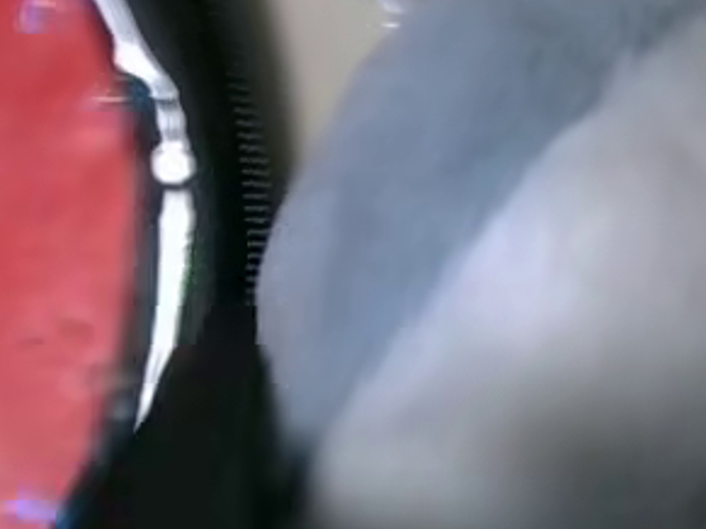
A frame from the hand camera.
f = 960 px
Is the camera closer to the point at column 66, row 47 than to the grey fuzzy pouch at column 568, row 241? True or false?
false
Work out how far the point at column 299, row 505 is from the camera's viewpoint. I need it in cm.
9.4 cm
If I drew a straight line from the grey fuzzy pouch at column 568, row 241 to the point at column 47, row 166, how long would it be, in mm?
81 mm
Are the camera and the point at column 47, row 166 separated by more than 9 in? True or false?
false
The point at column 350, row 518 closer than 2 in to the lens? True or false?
false
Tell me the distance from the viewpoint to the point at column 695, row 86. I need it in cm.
7.7 cm
